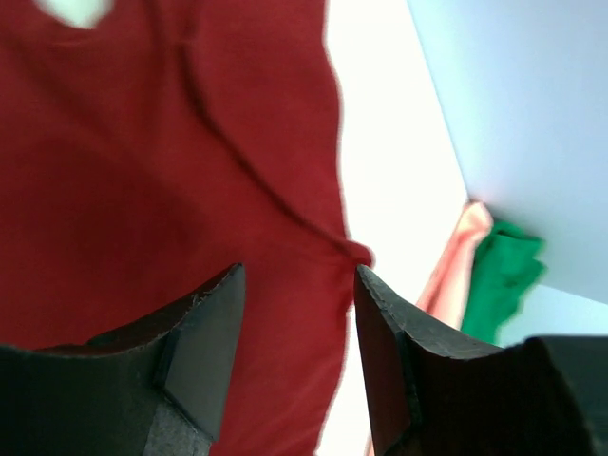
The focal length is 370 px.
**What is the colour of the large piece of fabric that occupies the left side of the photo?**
Dark red.

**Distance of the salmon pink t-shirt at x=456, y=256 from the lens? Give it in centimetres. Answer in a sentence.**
From the look of it, the salmon pink t-shirt at x=456, y=256 is 40.3 centimeters from the camera.

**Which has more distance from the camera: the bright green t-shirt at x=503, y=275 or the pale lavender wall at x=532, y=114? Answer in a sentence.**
Of the pale lavender wall at x=532, y=114 and the bright green t-shirt at x=503, y=275, the one sitting further away is the bright green t-shirt.

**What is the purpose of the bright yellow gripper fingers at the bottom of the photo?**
The gripper fingers at the bottom of the photo are black, not bright yellow.

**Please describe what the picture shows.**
The picture shows two black gripper fingers over a large dark red piece of fabric on a white surface, with pink and green fabric to the right.

